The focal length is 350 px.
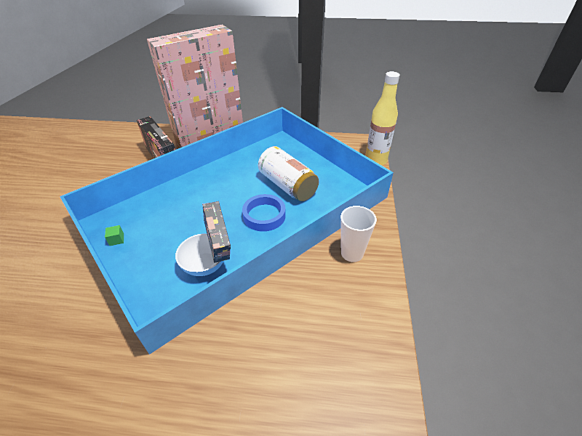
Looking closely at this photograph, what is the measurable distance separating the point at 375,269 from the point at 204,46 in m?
0.629

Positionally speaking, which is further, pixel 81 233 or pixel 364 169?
pixel 364 169

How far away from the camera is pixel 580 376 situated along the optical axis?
1394 millimetres

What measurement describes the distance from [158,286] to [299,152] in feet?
1.697

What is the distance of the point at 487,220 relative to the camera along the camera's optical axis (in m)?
2.007

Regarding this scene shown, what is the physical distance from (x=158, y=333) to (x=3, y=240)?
47.2 cm

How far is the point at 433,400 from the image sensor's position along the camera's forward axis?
4.385ft

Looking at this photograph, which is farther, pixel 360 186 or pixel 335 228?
pixel 360 186

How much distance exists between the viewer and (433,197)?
2150 mm

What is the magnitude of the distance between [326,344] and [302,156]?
53.3 cm

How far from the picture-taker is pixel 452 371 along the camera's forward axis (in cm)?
141.2

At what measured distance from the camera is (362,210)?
2.225 feet

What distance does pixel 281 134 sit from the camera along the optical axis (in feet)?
3.425

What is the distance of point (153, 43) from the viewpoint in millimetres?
776

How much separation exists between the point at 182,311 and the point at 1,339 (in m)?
0.322

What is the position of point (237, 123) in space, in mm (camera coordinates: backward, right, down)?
(-993, -150, -264)

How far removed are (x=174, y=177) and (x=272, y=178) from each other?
259 millimetres

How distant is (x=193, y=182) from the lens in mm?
889

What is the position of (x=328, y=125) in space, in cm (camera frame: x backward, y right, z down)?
(-275.2, 29.1, -72.0)

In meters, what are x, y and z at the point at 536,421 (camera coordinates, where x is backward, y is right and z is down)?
(-1.283, 0.889, 0.739)
